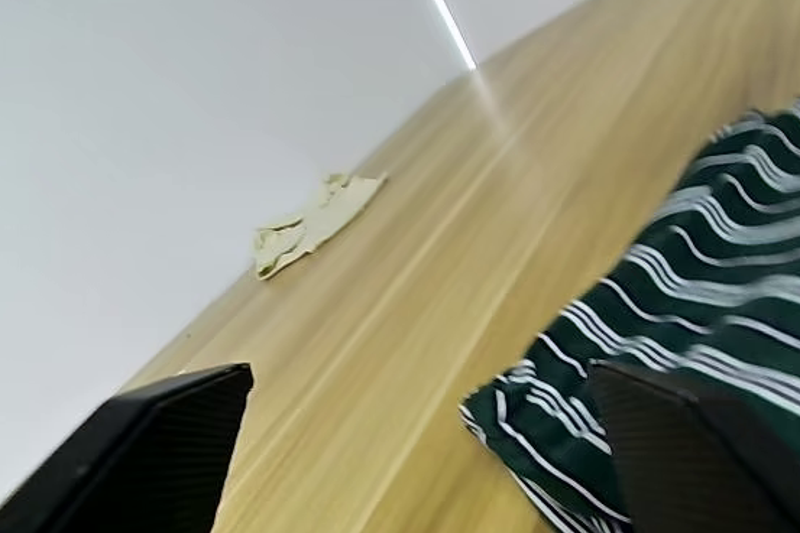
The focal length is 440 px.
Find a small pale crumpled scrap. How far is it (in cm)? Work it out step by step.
Position in the image: (316, 223)
Endpoints: (254, 265), (370, 178)
Apparent size = √((370 − 254)² + (265 − 178)²) = 145 px
Real size ≈ 22.1 cm
Depth = focal length × real size ÷ apparent size = 440 × 22.1 ÷ 145 = 67.1 cm
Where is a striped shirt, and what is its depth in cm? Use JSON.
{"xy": [718, 279], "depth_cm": 18.0}
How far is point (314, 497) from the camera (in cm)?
23.2
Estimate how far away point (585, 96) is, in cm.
44.5
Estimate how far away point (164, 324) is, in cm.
62.2
